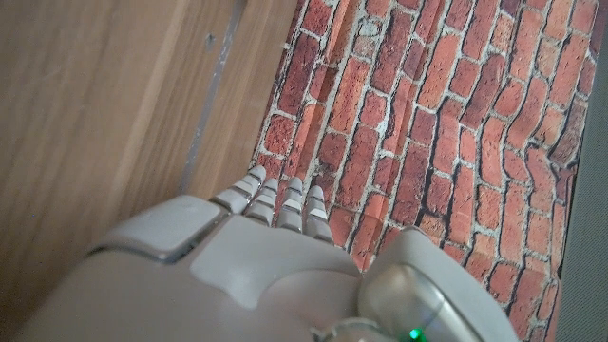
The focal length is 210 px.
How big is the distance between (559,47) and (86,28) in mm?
938

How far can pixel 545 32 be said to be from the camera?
0.56 metres

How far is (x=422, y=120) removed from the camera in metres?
0.54

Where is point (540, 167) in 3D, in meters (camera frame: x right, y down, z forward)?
(0.618, -0.027, 0.561)

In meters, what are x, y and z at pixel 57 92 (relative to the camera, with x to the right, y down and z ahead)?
(-0.112, -0.035, 0.095)

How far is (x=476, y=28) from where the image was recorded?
1.786 feet

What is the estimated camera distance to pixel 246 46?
11.30 inches

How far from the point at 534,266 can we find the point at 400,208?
0.35m

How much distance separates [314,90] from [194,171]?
0.37 metres

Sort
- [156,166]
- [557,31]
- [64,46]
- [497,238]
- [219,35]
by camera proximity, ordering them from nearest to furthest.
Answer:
[64,46] < [156,166] < [219,35] < [497,238] < [557,31]

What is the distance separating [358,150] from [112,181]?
1.487 ft

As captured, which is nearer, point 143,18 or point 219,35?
point 143,18

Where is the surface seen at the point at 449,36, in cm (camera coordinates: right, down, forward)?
(36.3, -33.5, 53.9)

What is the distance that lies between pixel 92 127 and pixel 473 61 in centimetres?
74.1

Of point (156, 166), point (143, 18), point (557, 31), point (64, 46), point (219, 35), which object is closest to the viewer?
point (64, 46)

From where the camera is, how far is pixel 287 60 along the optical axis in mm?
505

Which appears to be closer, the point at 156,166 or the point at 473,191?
the point at 156,166

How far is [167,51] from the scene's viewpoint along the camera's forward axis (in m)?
0.15

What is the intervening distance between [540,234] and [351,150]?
50.2 centimetres

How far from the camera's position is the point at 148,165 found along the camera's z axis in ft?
0.54

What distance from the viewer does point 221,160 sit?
0.31m

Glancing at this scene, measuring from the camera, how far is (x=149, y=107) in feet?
0.49

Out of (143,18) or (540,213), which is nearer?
(143,18)
